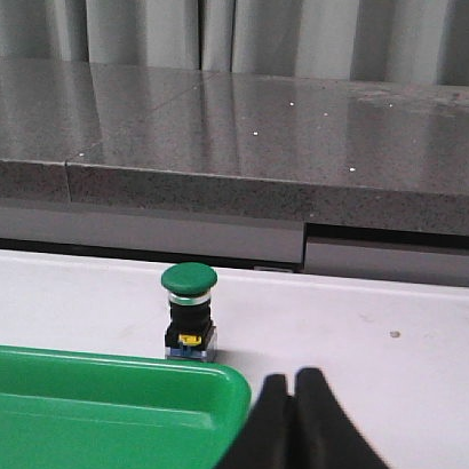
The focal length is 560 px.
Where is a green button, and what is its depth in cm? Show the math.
Position in the image: (189, 278)
Edges: (161, 279), (216, 279)
Apparent span = 216 - 161 = 55 px
True span ≈ 3.7 cm
Depth = focal length * true span / apparent span = 560 * 3.7 / 55 = 37.7 cm
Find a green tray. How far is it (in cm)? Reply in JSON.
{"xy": [56, 450], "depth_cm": 33.8}
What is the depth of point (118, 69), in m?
0.986
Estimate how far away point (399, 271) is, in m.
0.554
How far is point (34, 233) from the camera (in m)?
0.573
